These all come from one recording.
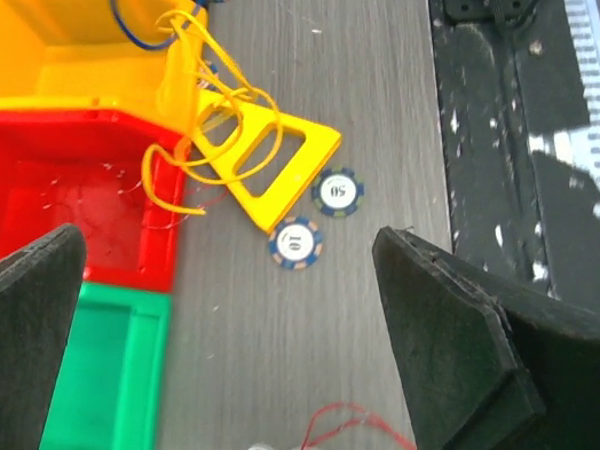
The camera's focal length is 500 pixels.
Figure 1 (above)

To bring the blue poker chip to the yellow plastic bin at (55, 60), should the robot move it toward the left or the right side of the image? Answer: Left
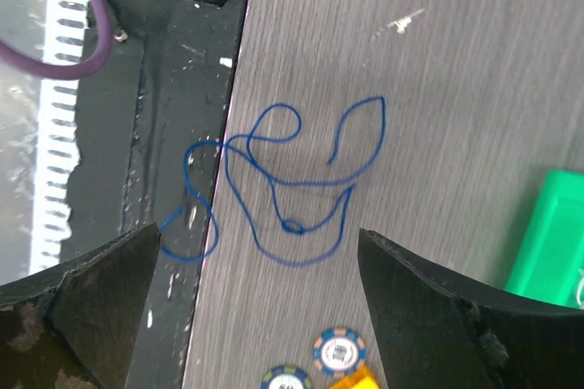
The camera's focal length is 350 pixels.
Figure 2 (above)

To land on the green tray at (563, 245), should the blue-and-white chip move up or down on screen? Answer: Up
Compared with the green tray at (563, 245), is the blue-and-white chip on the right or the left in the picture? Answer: Left
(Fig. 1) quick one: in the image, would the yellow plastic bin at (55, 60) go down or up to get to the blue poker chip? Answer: Down
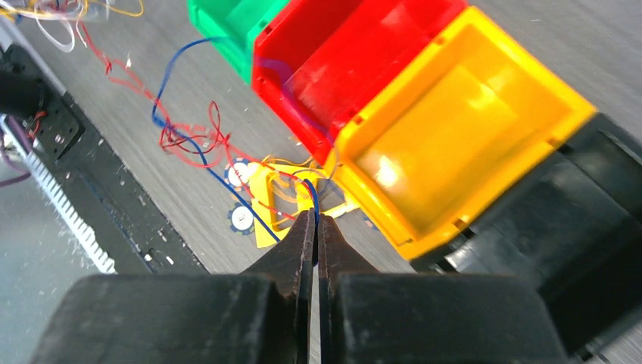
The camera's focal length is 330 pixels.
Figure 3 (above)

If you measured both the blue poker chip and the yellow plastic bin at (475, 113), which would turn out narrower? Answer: The blue poker chip
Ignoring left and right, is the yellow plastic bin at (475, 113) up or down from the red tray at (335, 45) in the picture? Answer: Down
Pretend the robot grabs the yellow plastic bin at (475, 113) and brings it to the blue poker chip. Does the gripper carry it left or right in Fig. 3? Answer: Left
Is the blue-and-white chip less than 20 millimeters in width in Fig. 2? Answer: No
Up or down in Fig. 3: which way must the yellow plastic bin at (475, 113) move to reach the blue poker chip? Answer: Down
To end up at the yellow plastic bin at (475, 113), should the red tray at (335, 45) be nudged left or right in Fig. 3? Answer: Right
